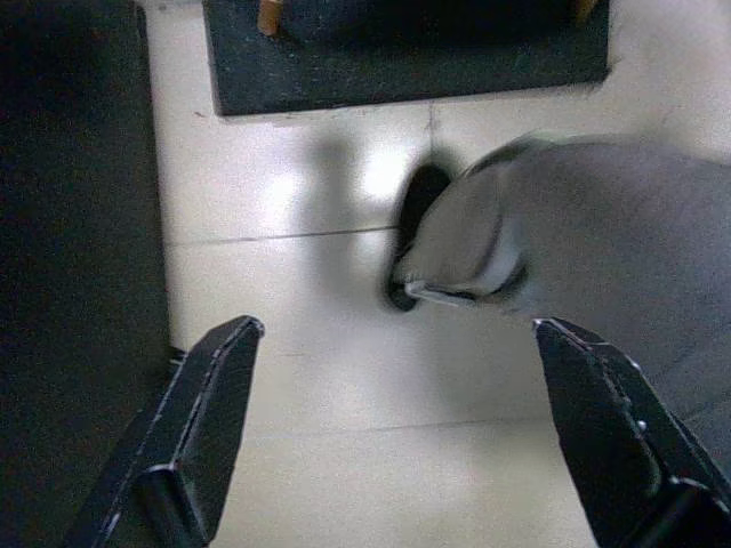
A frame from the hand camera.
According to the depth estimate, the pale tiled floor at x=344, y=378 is 66 cm from the camera.
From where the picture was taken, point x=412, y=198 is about 62 cm away.
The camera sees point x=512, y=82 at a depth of 59 cm.
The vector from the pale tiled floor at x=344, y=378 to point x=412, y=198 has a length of 27 cm.
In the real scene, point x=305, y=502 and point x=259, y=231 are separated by 41 cm, point to point.
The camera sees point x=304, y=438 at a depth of 68 cm.
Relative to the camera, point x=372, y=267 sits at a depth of 63 cm.
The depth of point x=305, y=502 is 69 cm.
